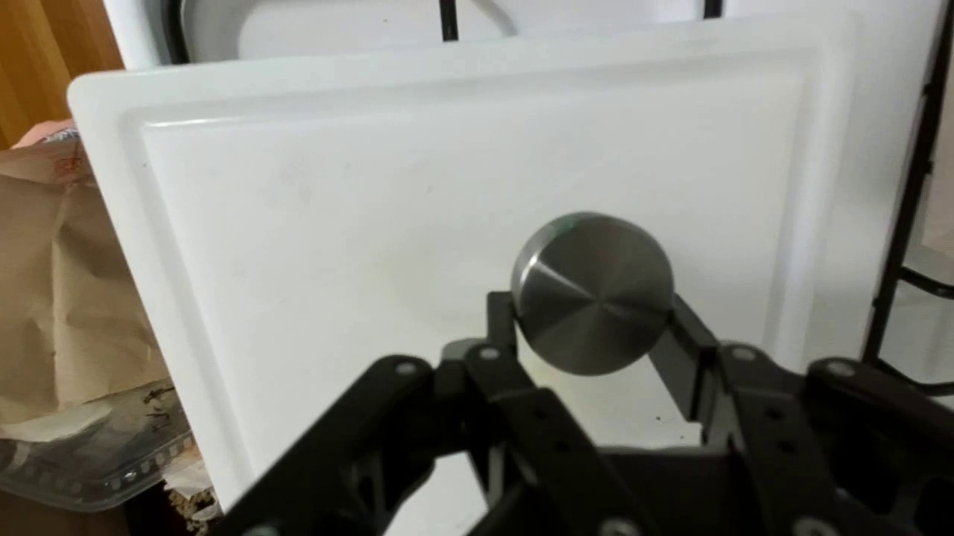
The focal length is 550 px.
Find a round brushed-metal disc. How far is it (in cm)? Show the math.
Location: (591, 284)
Edge pixels: (515, 265), (665, 323)
Span in pixels = √((665 − 515)² + (323 − 265)²) = 161 px
Actual span ≈ 4.6 cm
Depth = focal length × actual span / span in pixels = 550 × 4.6 / 161 = 15.7 cm
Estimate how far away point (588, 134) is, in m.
0.208
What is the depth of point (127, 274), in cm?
43.6
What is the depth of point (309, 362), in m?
0.241
